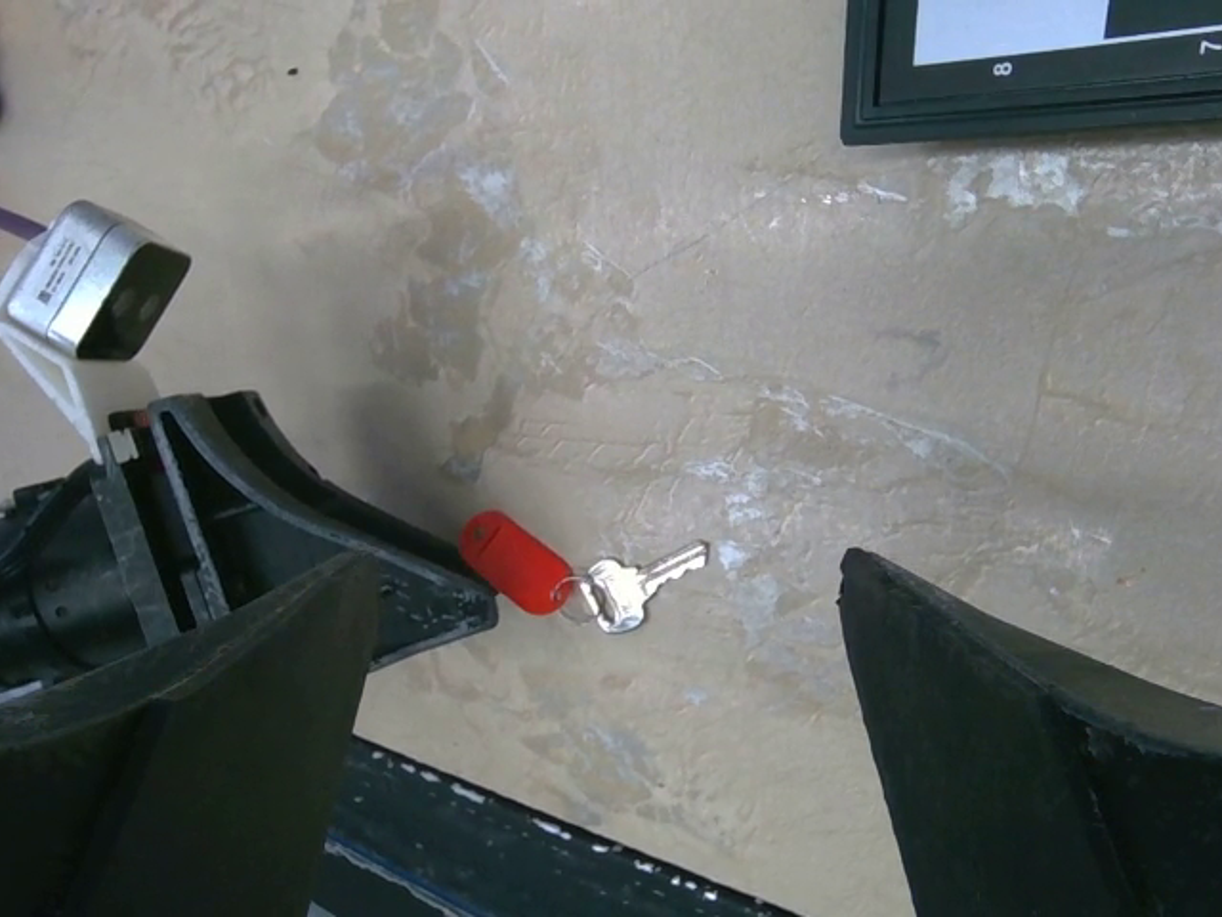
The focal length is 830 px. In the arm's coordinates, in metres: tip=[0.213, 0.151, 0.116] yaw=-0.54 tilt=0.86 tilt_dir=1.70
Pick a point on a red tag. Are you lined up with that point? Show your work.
Red tag: at (508, 554)
Spot straight below the gripper: (828, 508)
Offset right in the image ≈ -0.116 m
Offset up in the image ≈ -0.031 m
Image right, in the arm's axes = (cos(yaw), sin(yaw)) = (cos(-0.54), sin(-0.54)) = (0.858, -0.514)
Image up, in the arm's axes = (-sin(yaw), cos(yaw)) = (0.514, 0.858)
Move = offset right * image right + offset up * image up = -0.116 * (0.858, -0.514) + (-0.031) * (0.514, 0.858) = (-0.115, 0.033) m
Goal = tip + move = (0.213, 0.151) + (-0.115, 0.033) = (0.098, 0.184) m
Length of the move = sqrt((-0.115)^2 + 0.033^2) = 0.120 m
Lined up (within 0.02 m)? 0.120 >= 0.02, so no
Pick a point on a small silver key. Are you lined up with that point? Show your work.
Small silver key: at (615, 587)
Spot straight below the gripper: (828, 508)
Offset right in the image ≈ -0.074 m
Offset up in the image ≈ -0.038 m
Image right, in the arm's axes = (cos(yaw), sin(yaw)) = (cos(-0.54), sin(-0.54)) = (0.858, -0.514)
Image up, in the arm's axes = (-sin(yaw), cos(yaw)) = (0.514, 0.858)
Move = offset right * image right + offset up * image up = -0.074 * (0.858, -0.514) + (-0.038) * (0.514, 0.858) = (-0.083, 0.005) m
Goal = tip + move = (0.213, 0.151) + (-0.083, 0.005) = (0.130, 0.156) m
Length of the move = sqrt((-0.083)^2 + 0.005^2) = 0.083 m
Lined up (within 0.02 m)? 0.083 >= 0.02, so no
